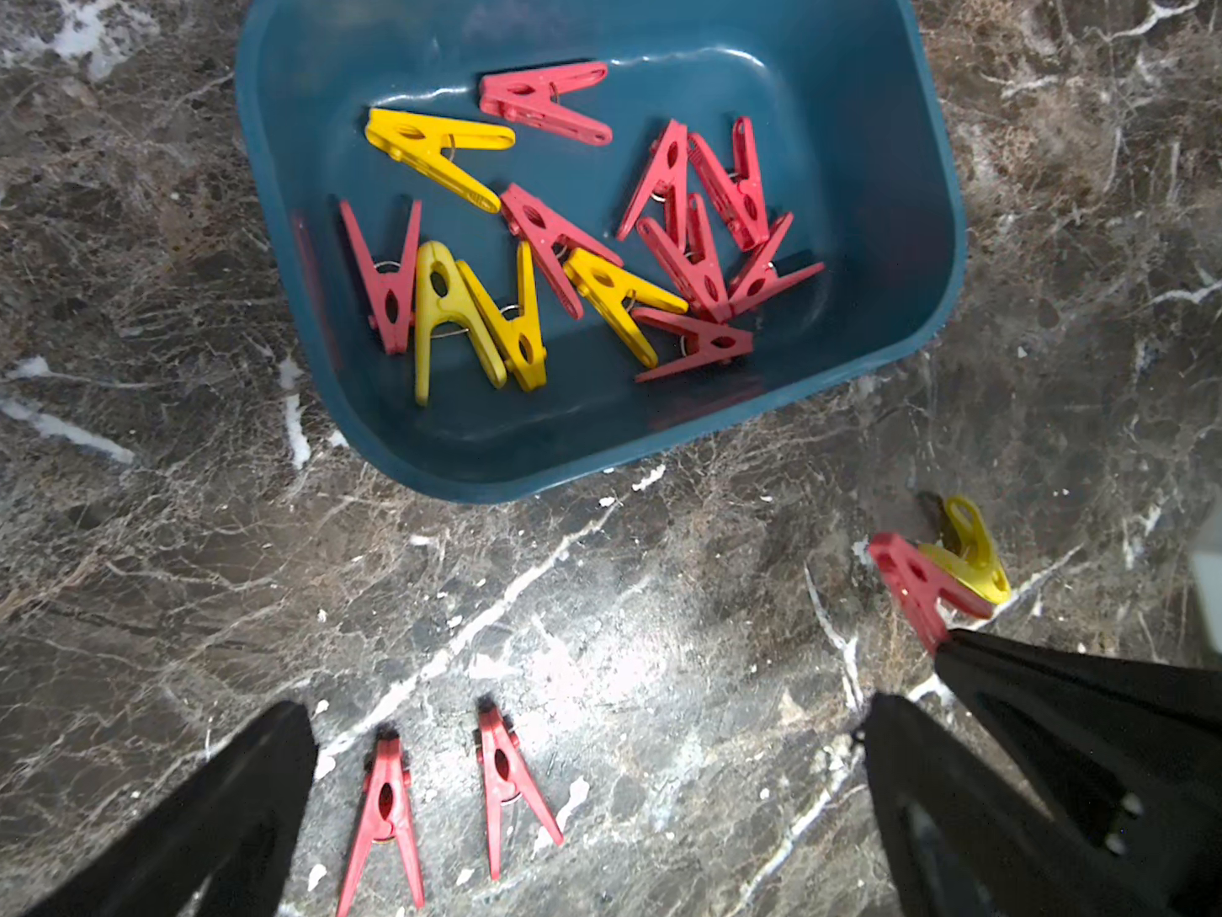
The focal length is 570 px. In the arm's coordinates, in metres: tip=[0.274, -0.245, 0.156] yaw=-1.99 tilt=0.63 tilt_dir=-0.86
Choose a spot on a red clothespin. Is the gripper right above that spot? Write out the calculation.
Red clothespin: pixel (513, 94)
Where the gripper would land: (478, 567)
Error right in the image ≈ 0.009 m
Error up in the image ≈ 0.178 m
Image right, in the arm's axes = (cos(yaw), sin(yaw)) = (cos(-1.99), sin(-1.99)) = (-0.407, -0.913)
Image up, in the arm's axes = (-sin(yaw), cos(yaw)) = (0.913, -0.407)
Move = error right * image right + error up * image up = 0.009 * (-0.407, -0.913) + 0.178 * (0.913, -0.407) = (0.159, -0.081) m
Goal = tip + move = (0.274, -0.245) + (0.159, -0.081) = (0.433, -0.326) m
Distance to move = sqrt(0.159^2 + (-0.081)^2) = 0.178 m
Lined up (within 0.02 m)? 0.178 >= 0.02, so no
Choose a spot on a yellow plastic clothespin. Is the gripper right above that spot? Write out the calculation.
Yellow plastic clothespin: pixel (412, 136)
Where the gripper would land: (478, 567)
Error right in the image ≈ -0.030 m
Error up in the image ≈ 0.160 m
Image right, in the arm's axes = (cos(yaw), sin(yaw)) = (cos(-1.99), sin(-1.99)) = (-0.407, -0.913)
Image up, in the arm's axes = (-sin(yaw), cos(yaw)) = (0.913, -0.407)
Move = error right * image right + error up * image up = -0.030 * (-0.407, -0.913) + 0.160 * (0.913, -0.407) = (0.158, -0.038) m
Goal = tip + move = (0.274, -0.245) + (0.158, -0.038) = (0.432, -0.283) m
Distance to move = sqrt(0.158^2 + (-0.038)^2) = 0.163 m
Lined up (within 0.02 m)? 0.163 >= 0.02, so no
